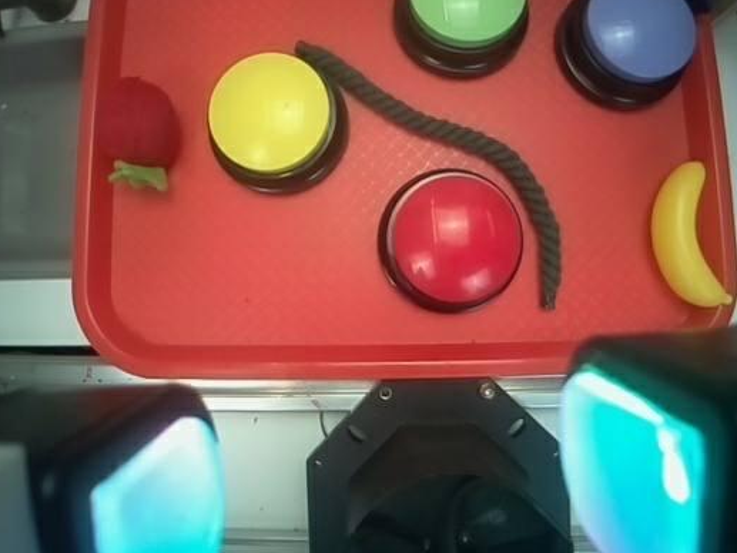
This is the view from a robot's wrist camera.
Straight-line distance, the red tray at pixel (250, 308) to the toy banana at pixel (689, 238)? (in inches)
10.2 inches

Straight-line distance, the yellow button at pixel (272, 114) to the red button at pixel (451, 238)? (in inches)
4.6 inches

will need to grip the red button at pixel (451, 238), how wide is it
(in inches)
3.1 inches wide.

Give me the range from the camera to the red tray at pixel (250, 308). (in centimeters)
That's 28.0 centimeters.

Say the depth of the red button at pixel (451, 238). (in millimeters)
I'd say 250 millimeters.

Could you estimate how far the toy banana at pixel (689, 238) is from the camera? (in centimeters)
26.3 centimeters.

